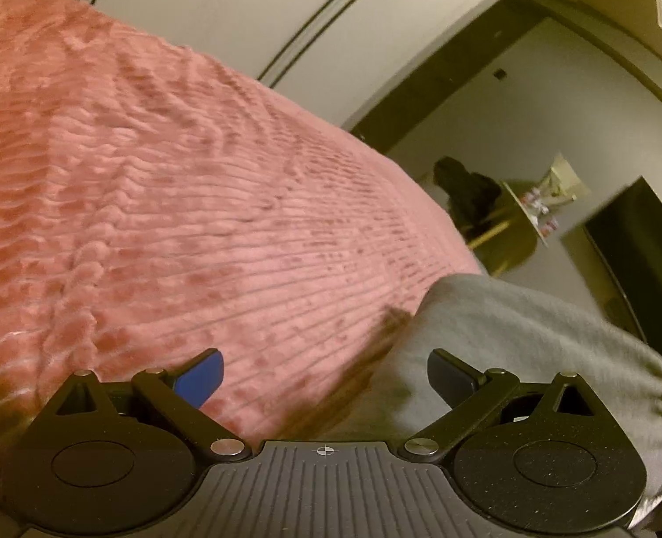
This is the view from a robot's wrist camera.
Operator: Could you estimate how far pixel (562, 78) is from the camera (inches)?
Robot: 63.7 inches.
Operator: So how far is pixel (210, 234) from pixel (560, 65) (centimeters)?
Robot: 274.1 centimeters.
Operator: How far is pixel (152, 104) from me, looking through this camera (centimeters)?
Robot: 25.7 centimeters.
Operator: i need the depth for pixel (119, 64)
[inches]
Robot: 9.4 inches.
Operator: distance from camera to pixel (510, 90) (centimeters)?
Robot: 190.3 centimeters.
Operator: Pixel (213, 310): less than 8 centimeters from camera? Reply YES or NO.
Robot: NO.
